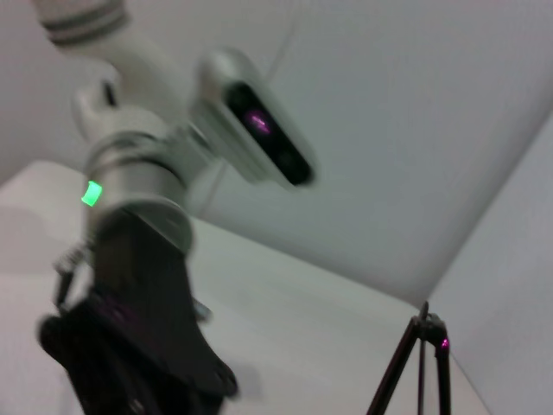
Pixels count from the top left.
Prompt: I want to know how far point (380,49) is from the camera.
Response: 0.646 metres

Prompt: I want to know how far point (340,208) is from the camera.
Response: 0.743 metres

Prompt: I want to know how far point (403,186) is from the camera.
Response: 0.739 metres

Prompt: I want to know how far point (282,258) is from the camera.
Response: 0.772 metres

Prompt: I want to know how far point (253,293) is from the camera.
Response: 0.640 metres

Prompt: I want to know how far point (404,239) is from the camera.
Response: 0.782 metres

